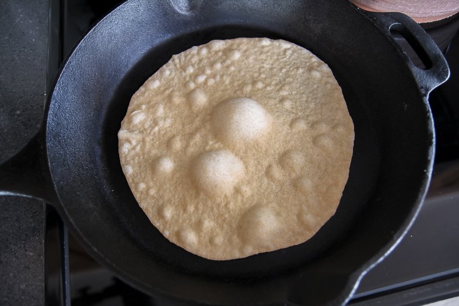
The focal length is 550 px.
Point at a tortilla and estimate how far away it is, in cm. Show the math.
Position in the image: (238, 146)
Endpoints: (129, 183), (346, 110)
Span in pixels = sqrt((346 - 129)^2 + (183 - 110)^2) = 229 px
Actual span: about 18.8 cm
Distance from the camera = focal length * actual span / span in pixels = 550 * 18.8 / 229 = 45.2 cm
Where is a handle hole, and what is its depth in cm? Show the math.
Position in the image: (410, 46)
Endpoints: (393, 24), (429, 69)
Span in pixels = sqrt((429 - 393)^2 + (69 - 24)^2) = 58 px
Actual span: about 4.9 cm
Distance from the camera = focal length * actual span / span in pixels = 550 * 4.9 / 58 = 46.5 cm
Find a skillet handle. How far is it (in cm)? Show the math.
Position in the image: (419, 47)
Endpoints: (387, 12), (442, 83)
Span in pixels = sqrt((442 - 387)^2 + (83 - 12)^2) = 90 px
Actual span: about 7.4 cm
Distance from the camera = focal length * actual span / span in pixels = 550 * 7.4 / 90 = 45.2 cm
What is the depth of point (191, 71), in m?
0.49
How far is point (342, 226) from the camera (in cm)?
43.7
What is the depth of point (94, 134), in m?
0.47
